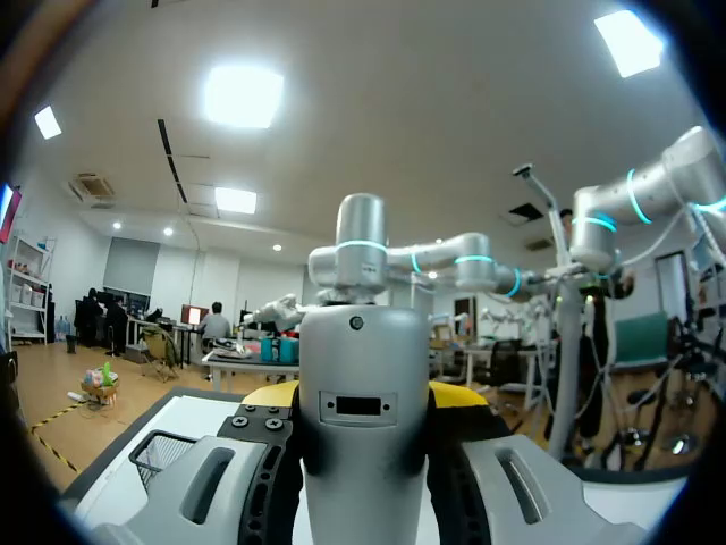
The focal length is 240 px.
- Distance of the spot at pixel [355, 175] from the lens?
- About 2.48 meters.
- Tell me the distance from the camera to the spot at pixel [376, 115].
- About 1.63 meters.
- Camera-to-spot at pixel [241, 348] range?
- About 1.47 meters.
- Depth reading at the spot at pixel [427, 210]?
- About 3.13 meters.
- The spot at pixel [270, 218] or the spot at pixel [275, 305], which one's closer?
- The spot at pixel [275, 305].
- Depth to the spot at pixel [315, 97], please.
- About 1.42 meters.
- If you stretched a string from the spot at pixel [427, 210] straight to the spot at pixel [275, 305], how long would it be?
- About 2.40 meters.
